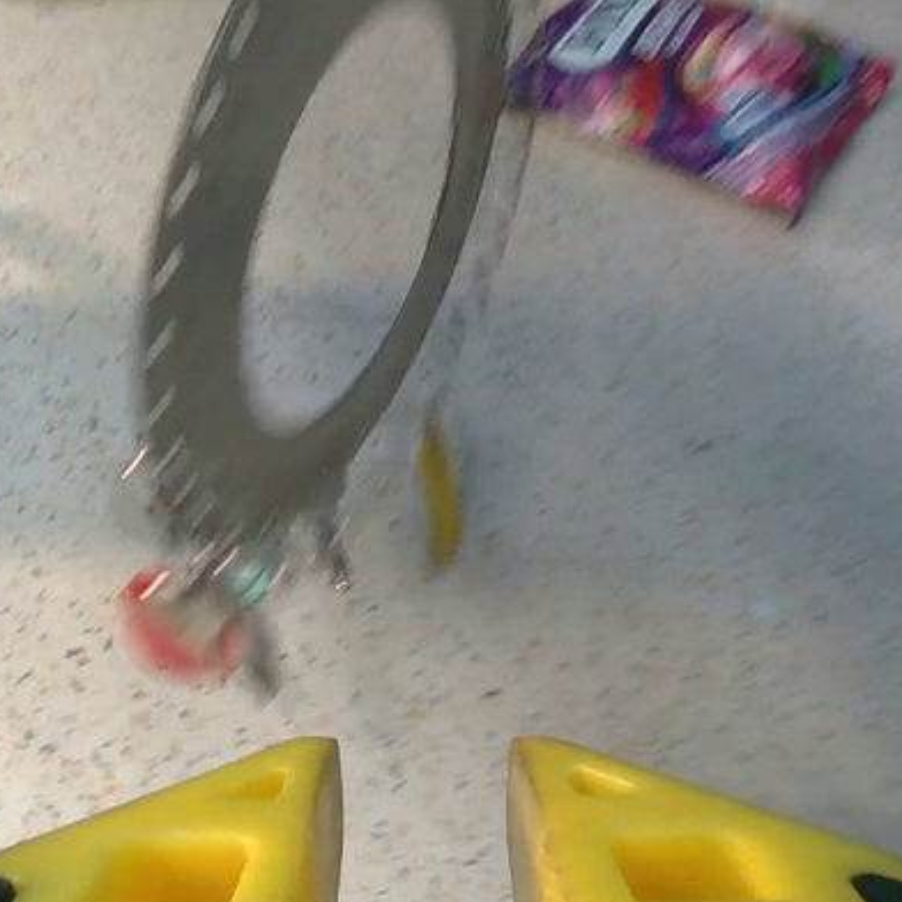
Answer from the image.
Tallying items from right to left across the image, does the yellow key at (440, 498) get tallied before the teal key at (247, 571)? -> Yes
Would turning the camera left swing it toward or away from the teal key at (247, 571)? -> Toward
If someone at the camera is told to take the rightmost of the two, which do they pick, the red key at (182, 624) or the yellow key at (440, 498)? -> The yellow key
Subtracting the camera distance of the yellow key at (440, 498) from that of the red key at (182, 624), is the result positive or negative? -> Negative
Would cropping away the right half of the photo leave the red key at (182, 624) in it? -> Yes
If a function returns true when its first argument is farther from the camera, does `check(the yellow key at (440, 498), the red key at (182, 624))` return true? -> Yes
